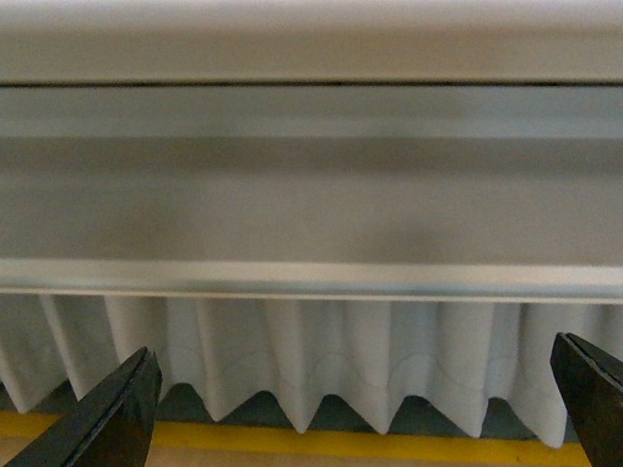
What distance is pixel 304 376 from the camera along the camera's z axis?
787 mm

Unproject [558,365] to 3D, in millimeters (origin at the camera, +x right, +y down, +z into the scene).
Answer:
(50, 27, 99)

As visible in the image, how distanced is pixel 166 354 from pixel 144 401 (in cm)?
74.7

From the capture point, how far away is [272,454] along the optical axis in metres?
0.738

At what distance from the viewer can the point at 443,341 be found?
766mm

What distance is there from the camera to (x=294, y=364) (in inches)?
30.30

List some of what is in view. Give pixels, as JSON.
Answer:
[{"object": "pleated curtain", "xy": [307, 353]}]

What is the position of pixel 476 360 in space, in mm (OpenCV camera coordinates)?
(251, 195, 748)

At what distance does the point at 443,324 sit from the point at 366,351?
12.6cm

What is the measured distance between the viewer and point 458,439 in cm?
74.9

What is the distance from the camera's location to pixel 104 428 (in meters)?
0.076

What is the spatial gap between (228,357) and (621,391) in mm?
756

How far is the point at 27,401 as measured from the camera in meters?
0.757

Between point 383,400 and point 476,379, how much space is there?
148 mm

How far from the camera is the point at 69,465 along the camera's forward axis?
0.222 feet
